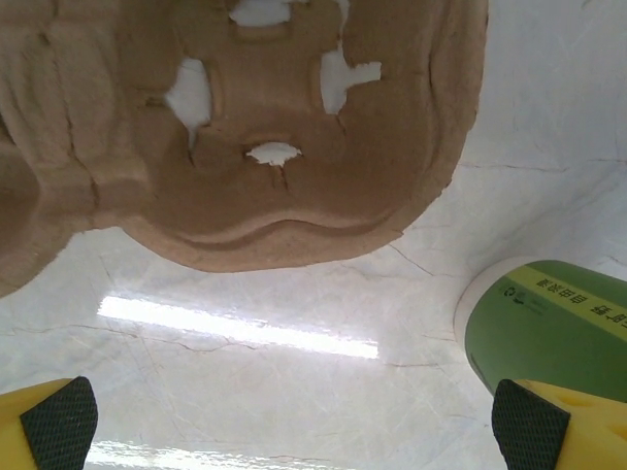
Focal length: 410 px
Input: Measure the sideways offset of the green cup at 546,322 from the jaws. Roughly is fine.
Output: I'd say 0.09 m right.
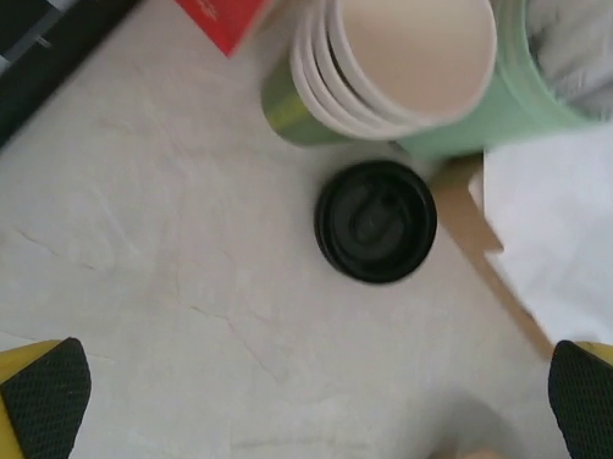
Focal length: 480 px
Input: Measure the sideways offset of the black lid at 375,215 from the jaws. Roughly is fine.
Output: I'd say 0.04 m right.
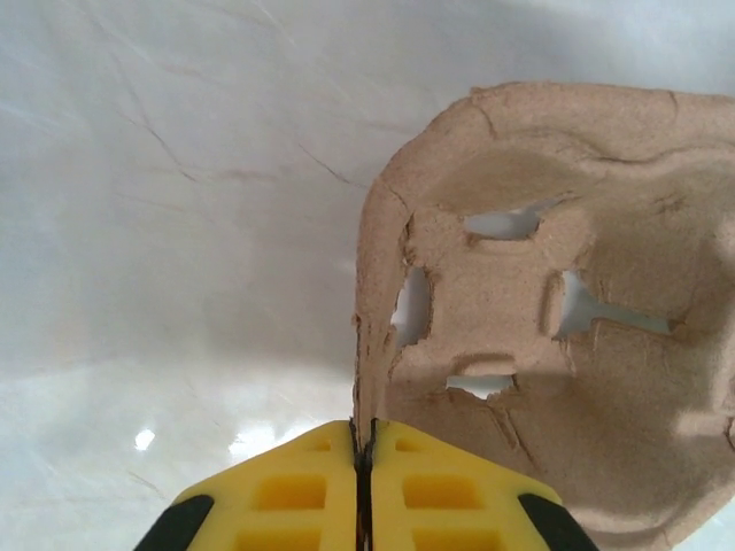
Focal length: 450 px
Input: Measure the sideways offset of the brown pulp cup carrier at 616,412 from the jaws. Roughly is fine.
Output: I'd say 0.07 m right.
